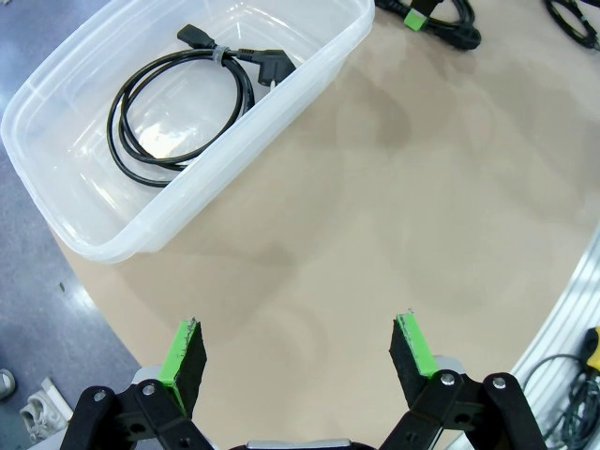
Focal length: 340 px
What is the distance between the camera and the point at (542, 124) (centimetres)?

37.3

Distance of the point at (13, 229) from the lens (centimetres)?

118.5

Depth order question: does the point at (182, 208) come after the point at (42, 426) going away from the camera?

No.

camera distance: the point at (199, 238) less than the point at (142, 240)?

No.

